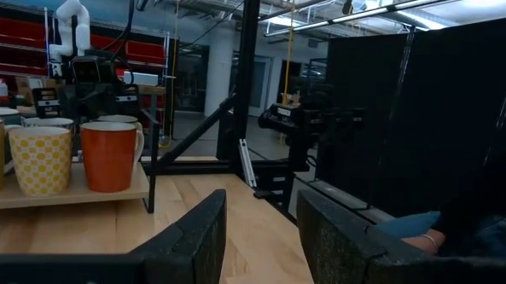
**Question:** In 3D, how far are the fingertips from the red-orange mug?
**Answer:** 43.3 cm

